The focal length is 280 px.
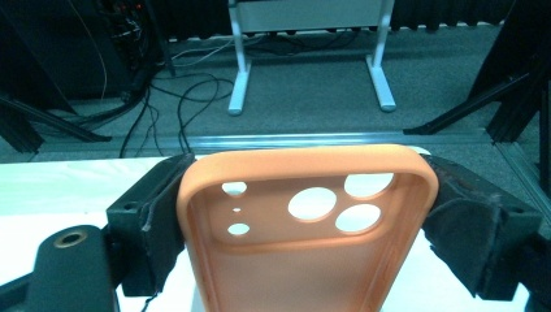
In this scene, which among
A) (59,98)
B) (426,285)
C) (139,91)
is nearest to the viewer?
(426,285)

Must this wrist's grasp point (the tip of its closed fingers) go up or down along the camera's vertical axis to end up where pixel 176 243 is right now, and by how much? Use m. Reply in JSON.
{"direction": "down", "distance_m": 0.018}

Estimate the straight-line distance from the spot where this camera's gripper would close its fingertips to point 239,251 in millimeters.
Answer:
37

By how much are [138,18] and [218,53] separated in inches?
19.58

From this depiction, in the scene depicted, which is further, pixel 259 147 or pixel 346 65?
pixel 346 65

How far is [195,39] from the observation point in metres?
2.02

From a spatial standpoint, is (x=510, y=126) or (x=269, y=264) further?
(x=510, y=126)

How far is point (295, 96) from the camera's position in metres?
1.50

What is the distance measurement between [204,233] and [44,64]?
5.151 ft

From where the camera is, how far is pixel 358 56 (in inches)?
68.25

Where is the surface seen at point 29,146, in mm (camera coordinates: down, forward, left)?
(-42, 1287, 1128)

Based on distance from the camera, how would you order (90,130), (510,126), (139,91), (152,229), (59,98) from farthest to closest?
(139,91), (90,130), (59,98), (510,126), (152,229)

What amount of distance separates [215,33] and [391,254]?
215.0 centimetres

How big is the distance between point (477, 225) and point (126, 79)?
1.64 meters

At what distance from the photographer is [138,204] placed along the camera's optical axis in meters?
0.07

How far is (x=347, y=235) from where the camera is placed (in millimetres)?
97

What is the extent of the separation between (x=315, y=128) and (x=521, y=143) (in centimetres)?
86.0

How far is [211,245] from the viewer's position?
9.2 centimetres

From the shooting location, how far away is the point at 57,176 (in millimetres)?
371

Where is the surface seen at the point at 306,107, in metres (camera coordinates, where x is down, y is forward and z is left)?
(-0.243, 1.431, -0.157)

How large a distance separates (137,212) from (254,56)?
1863 millimetres

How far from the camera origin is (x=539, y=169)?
1003mm

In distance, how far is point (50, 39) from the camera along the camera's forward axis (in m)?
1.21

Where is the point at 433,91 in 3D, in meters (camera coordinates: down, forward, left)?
(-0.329, 1.454, -0.820)

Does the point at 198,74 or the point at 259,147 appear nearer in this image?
the point at 259,147

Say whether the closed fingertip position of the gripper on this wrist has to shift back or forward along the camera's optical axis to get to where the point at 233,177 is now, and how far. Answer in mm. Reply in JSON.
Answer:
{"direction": "back", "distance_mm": 41}

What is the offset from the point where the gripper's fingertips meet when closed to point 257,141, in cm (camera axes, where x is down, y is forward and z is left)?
(-7.1, 117.2, 8.6)
